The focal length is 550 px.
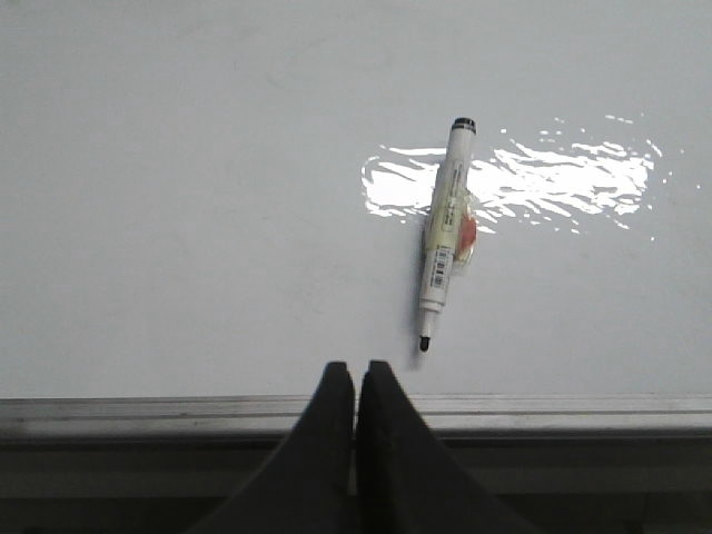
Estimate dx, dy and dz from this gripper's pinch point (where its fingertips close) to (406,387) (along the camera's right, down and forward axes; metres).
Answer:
(0.027, 0.044, 0.181)

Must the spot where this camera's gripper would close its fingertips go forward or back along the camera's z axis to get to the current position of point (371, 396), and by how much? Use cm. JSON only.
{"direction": "back", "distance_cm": 2.0}

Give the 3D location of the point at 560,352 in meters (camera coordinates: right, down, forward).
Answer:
(0.114, 0.060, 0.310)

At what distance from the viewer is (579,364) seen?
1.010 ft

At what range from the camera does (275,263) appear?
1.043ft

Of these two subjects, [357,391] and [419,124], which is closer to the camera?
[357,391]

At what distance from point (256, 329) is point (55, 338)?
0.105 meters

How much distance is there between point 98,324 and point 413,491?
272mm

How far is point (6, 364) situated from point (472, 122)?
0.941ft

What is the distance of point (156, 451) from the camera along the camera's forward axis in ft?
0.923

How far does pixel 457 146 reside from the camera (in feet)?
1.052

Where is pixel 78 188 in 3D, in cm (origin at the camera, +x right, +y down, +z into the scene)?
(-16.6, -3.3, 32.9)

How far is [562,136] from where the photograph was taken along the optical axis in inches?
14.20

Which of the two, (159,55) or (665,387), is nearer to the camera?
(665,387)

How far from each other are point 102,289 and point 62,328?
28mm

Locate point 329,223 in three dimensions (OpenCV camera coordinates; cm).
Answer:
(-1.6, -1.3, 32.9)

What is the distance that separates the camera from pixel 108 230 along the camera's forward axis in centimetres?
32.0

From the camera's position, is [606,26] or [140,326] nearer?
[140,326]

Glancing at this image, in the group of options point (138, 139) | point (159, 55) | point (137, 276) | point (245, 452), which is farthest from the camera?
point (159, 55)

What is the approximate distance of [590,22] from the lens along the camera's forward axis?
39.3 cm

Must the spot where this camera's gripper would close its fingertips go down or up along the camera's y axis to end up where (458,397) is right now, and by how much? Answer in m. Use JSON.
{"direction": "down", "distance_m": 0.049}

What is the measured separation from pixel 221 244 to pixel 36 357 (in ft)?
0.366

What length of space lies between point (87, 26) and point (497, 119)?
0.282 m

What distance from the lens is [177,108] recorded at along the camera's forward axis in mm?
353

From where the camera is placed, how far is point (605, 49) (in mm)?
386

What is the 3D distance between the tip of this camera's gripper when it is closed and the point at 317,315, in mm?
193

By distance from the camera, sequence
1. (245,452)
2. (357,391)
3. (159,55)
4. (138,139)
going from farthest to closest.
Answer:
(159,55), (138,139), (245,452), (357,391)
